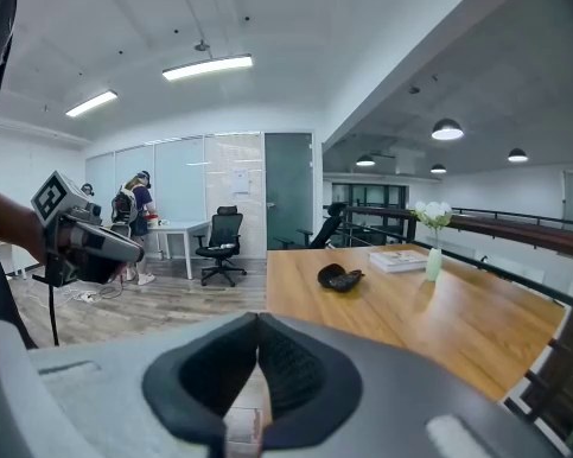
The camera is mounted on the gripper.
nearer of the dark case at (339, 277) and the surface at (110, 316) = the dark case at (339, 277)
nearer of the surface at (380, 164) and the surface at (214, 131) = the surface at (214, 131)
nearer of the surface at (190, 102) and the surface at (122, 292) = the surface at (122, 292)
